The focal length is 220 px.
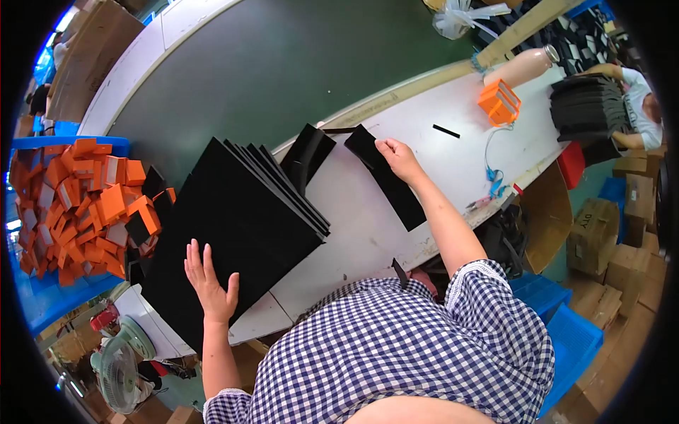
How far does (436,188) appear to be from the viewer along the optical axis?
396 mm

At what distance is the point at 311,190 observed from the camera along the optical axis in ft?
1.69

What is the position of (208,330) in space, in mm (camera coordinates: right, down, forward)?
(-259, 244, 316)

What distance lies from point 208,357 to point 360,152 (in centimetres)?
53.6

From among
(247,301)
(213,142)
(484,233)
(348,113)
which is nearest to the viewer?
(213,142)

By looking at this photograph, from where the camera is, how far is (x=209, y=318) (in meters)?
0.33

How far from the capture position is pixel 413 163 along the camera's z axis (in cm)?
42.1

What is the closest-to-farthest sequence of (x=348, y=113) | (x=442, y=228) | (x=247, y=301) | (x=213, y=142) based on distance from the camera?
1. (x=213, y=142)
2. (x=442, y=228)
3. (x=247, y=301)
4. (x=348, y=113)

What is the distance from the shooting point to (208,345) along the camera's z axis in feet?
0.98

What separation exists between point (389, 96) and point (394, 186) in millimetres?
235

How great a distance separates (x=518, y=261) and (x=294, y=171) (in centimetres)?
76.1

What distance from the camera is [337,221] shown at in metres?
0.53

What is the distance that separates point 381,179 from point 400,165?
2.22 inches

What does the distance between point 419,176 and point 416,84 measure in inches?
10.97

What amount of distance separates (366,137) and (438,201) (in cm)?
20.5

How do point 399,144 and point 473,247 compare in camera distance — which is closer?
point 473,247

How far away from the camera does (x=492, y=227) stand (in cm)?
55.7

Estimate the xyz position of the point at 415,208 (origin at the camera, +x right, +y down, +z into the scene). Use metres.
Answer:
(0.160, 0.004, 0.449)

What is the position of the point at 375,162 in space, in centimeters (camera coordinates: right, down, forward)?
(7.5, -9.5, 46.4)

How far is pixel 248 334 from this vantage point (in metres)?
0.57

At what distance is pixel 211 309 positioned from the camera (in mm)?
329

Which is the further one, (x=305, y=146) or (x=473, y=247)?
(x=305, y=146)

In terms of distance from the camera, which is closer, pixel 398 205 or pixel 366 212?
pixel 398 205
